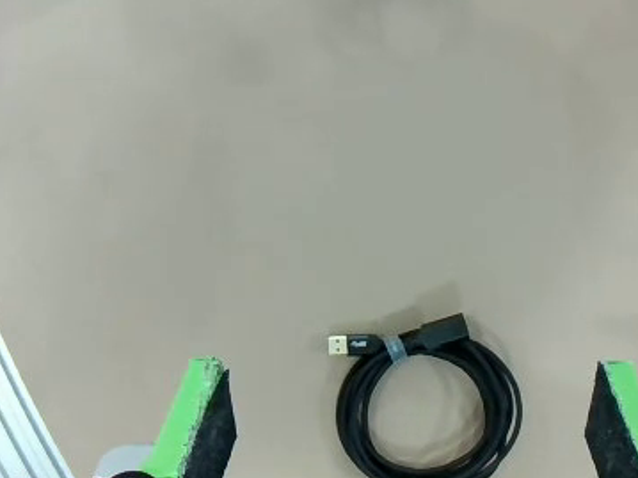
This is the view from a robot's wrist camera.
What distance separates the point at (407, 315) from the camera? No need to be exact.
Approximately 18 in
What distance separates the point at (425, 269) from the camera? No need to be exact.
Approximately 18 in
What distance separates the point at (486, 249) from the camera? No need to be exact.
Approximately 18 in
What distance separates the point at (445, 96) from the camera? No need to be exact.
Approximately 18 in
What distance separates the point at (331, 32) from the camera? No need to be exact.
Approximately 18 in
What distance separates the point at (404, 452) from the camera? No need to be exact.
Approximately 17 in
